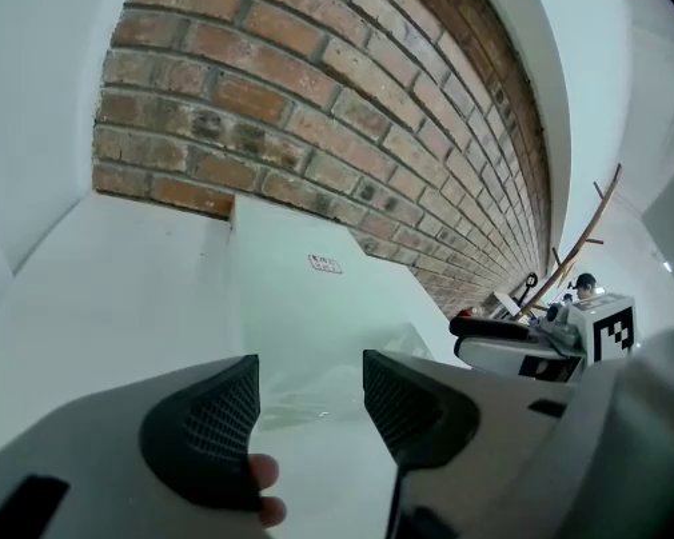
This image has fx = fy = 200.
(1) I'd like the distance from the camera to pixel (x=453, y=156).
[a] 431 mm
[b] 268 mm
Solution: [a]
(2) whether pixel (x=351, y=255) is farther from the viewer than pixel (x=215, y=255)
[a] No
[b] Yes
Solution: [b]
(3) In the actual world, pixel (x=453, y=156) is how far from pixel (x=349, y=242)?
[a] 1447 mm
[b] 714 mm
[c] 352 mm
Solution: [c]
